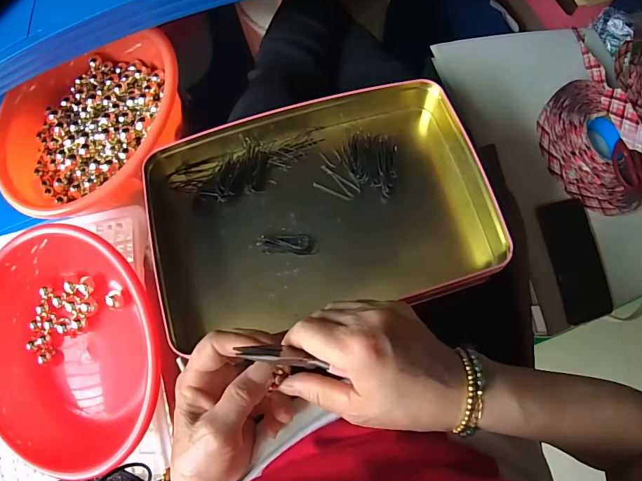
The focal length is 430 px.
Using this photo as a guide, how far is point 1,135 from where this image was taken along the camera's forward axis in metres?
0.568

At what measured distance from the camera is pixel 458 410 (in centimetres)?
22.7

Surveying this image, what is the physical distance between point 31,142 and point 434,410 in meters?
0.772

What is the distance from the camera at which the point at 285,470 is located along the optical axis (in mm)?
246

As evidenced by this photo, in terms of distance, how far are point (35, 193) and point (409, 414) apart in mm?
667

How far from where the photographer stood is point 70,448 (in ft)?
1.432

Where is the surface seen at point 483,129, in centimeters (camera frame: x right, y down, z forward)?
(23.0, -16.0, 56.9)

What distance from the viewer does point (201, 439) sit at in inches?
9.27

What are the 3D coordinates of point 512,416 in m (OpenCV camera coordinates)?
(0.116, 0.105, 0.226)

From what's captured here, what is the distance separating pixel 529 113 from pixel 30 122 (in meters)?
0.842

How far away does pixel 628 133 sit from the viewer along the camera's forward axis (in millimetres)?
489

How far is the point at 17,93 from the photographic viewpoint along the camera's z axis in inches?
23.71

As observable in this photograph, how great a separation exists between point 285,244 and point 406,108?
0.650ft

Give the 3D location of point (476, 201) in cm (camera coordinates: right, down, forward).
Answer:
(15.2, -3.9, 40.1)

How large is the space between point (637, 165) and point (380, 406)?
0.531 m

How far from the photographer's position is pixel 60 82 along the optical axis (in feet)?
2.254

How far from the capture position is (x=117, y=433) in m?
0.493
